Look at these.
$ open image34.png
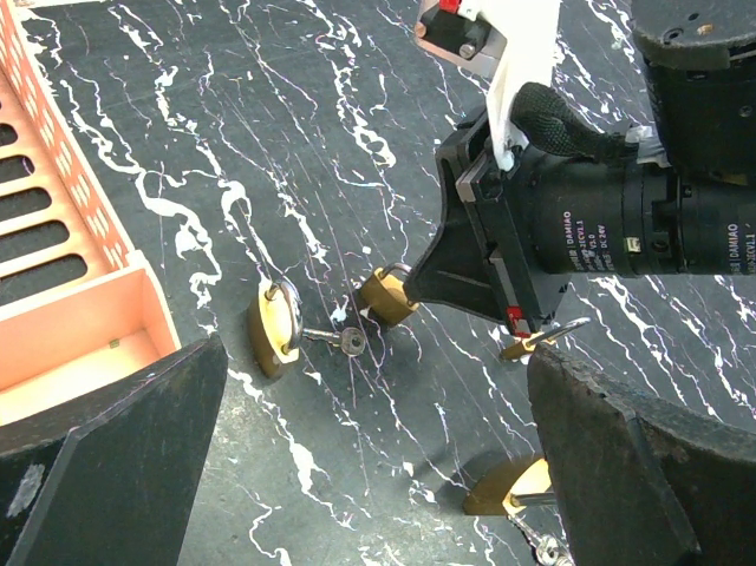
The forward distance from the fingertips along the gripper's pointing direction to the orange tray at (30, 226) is 12.9 cm.
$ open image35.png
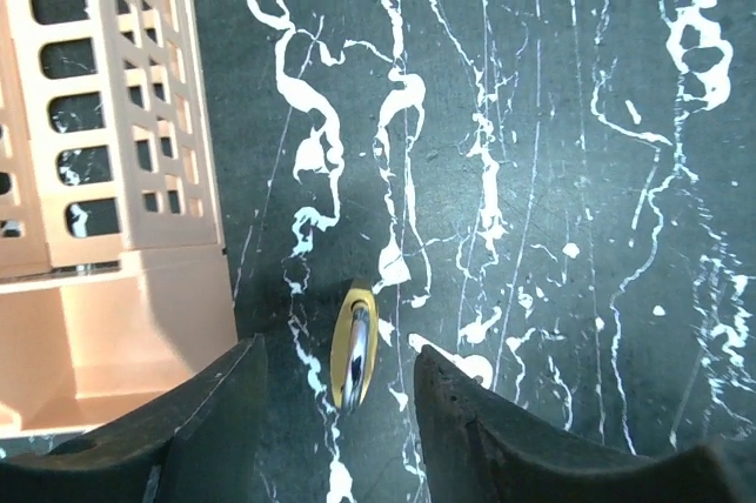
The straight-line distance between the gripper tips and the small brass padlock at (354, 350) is 1.9 cm.
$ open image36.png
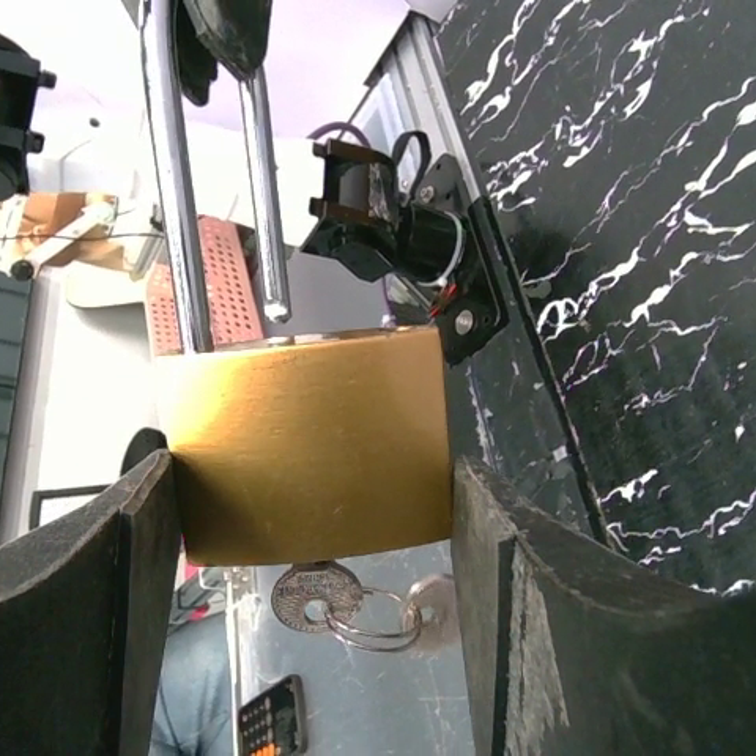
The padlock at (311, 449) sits 1.5 cm from the gripper's fingertips.
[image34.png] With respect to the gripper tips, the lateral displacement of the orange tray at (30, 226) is 19.7 cm to the left.
